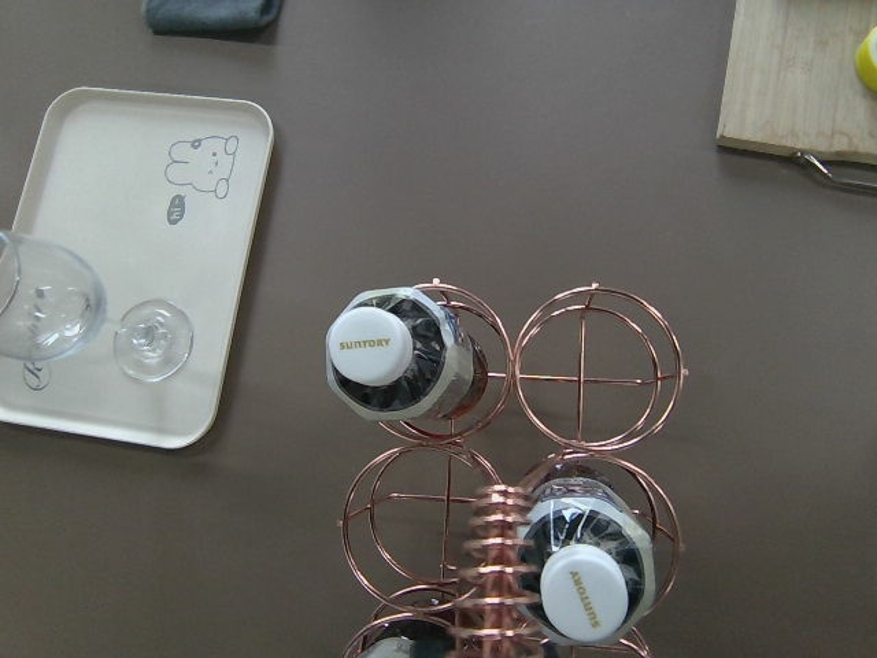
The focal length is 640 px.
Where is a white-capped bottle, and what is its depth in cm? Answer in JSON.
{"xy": [391, 336], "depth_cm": 28.5}
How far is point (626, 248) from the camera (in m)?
0.518
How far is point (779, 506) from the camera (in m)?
0.471
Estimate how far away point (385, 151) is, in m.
0.557
